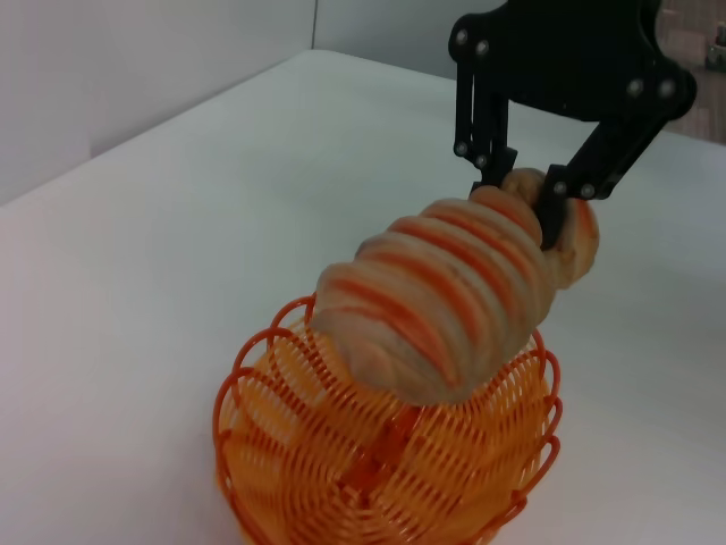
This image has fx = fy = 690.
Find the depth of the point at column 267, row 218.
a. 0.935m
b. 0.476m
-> b. 0.476m
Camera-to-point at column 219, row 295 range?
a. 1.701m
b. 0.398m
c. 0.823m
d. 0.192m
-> b. 0.398m
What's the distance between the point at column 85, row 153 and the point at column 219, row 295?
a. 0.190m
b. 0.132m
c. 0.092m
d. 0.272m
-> a. 0.190m
